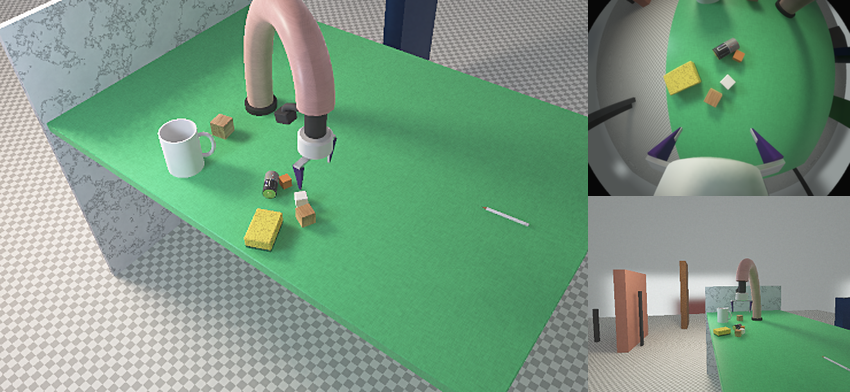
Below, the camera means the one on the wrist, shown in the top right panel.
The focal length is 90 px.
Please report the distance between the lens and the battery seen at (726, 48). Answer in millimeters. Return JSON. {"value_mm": 188}
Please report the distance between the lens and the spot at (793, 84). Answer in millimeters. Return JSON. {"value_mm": 231}
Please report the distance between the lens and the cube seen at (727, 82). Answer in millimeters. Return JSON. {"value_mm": 211}
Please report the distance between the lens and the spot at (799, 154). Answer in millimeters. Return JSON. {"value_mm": 314}
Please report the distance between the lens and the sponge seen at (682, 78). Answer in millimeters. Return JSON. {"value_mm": 207}
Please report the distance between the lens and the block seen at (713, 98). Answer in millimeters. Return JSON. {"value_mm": 214}
